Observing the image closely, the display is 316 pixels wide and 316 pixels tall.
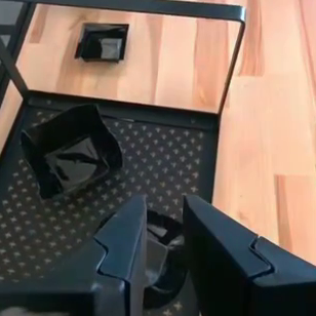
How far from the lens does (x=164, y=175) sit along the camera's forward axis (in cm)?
35.2

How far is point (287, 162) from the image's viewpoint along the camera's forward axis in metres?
0.358

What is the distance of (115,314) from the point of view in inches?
1.69

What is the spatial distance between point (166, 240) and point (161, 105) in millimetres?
162

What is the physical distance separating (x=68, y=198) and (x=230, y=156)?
17.7 cm

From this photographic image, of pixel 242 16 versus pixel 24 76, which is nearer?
pixel 242 16

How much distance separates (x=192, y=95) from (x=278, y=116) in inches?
3.95

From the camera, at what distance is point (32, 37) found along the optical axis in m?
0.449

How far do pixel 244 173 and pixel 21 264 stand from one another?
0.241 meters

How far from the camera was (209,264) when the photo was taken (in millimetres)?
83

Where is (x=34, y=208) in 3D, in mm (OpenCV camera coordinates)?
(-128, 51, 339)

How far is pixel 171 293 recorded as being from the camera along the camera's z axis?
28.5 cm

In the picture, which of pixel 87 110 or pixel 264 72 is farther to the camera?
pixel 264 72

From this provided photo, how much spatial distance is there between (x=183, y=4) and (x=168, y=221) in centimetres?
19.0

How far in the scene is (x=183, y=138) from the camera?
0.372 m

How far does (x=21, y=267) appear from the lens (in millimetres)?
312

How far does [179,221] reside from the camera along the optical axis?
13.01 inches

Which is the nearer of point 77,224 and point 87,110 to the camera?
point 77,224

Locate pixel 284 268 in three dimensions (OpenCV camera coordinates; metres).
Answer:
(0.024, 0.021, 0.064)

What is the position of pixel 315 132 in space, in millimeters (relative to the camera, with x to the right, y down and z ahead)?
(172, -29, 374)

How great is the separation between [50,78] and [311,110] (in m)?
0.316

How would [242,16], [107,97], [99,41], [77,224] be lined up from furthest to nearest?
[99,41] → [107,97] → [77,224] → [242,16]

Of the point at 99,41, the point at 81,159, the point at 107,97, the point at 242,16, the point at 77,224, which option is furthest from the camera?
the point at 99,41
